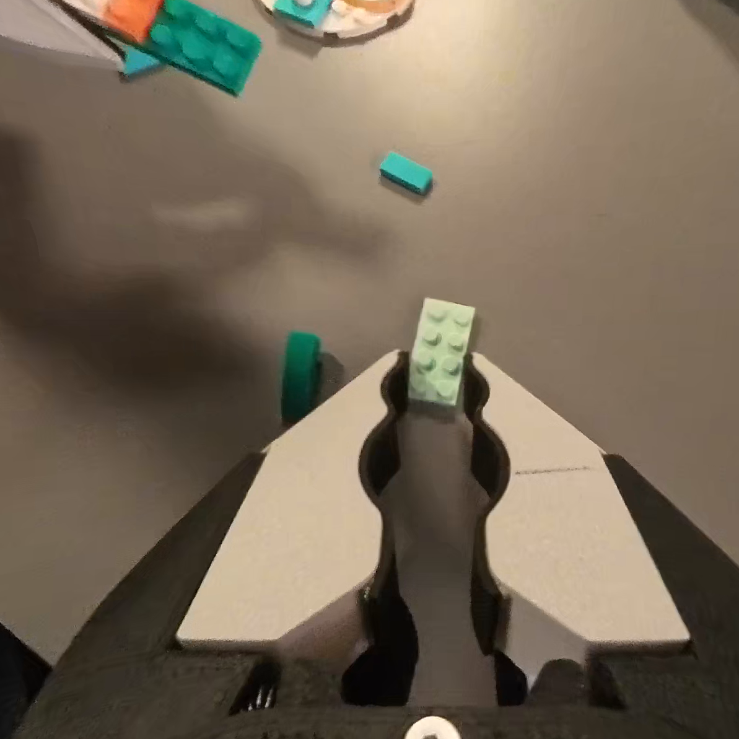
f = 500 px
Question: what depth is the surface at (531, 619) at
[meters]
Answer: 0.063 m.

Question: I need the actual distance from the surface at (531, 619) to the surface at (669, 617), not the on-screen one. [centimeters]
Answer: 1.8 cm.

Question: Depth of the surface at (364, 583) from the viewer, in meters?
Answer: 0.070 m.

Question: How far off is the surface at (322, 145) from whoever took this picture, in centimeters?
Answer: 18.2 cm.

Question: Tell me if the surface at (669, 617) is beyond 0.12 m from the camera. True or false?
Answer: False.

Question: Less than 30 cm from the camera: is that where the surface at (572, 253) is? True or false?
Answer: True.

